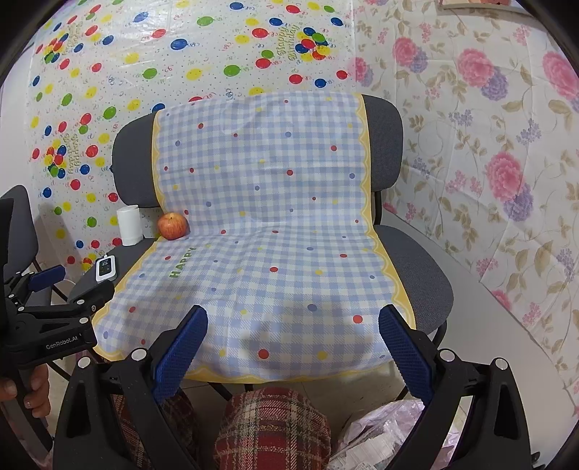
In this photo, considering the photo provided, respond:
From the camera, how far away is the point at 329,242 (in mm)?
506

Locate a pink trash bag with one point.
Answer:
(380, 430)

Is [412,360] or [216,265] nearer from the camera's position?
[412,360]

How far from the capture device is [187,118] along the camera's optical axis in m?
0.46

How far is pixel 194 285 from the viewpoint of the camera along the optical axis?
375 mm

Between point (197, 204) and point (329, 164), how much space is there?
358mm

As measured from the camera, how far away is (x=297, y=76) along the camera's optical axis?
24.21 inches

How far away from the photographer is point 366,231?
0.54 meters

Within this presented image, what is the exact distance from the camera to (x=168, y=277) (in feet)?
1.32

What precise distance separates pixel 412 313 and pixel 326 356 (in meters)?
0.16

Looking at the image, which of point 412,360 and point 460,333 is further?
point 460,333

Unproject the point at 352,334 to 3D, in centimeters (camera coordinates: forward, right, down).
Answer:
(30.3, 8.9, 12.9)

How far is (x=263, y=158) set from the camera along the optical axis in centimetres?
51.4

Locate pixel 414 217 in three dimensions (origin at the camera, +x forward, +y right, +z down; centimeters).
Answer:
(64.6, 39.9, -9.5)

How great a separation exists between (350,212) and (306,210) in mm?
117

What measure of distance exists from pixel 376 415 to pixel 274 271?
368 millimetres

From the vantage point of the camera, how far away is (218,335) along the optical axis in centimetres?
30.4
